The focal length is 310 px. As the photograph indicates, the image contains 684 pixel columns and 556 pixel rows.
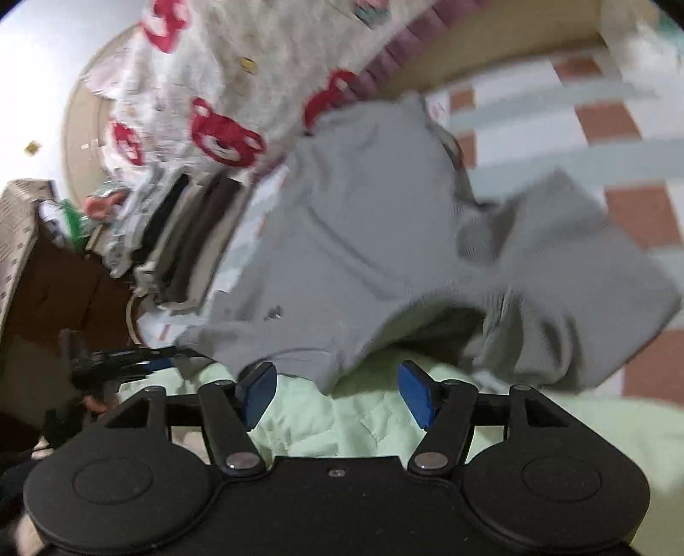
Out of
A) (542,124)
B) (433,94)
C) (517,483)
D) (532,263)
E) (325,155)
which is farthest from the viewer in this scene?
(325,155)

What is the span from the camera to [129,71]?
58.0 centimetres

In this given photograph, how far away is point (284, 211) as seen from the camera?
1.923 ft

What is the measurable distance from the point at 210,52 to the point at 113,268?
1.939 ft

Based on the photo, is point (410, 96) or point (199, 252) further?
point (199, 252)

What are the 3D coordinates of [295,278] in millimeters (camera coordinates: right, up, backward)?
(-56, 29, -453)

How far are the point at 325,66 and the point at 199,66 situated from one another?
29.5 centimetres

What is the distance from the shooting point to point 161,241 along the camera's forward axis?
656 millimetres

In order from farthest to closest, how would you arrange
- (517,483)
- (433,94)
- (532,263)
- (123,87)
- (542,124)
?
(123,87), (433,94), (542,124), (532,263), (517,483)

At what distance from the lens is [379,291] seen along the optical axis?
1.062 ft

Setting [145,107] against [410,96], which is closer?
[410,96]

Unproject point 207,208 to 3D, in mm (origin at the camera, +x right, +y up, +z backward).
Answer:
(-319, 227, -734)

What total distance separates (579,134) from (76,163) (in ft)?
5.97

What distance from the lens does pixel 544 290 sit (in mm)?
204

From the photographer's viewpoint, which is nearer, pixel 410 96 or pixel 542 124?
pixel 542 124

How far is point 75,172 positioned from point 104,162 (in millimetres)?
227

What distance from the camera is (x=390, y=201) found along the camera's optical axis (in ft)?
1.23

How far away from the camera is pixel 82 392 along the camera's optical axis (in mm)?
332

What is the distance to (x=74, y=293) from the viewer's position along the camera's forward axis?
79.3cm

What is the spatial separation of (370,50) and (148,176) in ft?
1.98

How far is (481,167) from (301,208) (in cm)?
31.4

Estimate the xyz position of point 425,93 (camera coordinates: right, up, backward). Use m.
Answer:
(0.158, 0.359, -0.460)

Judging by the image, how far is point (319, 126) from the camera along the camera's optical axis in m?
0.61
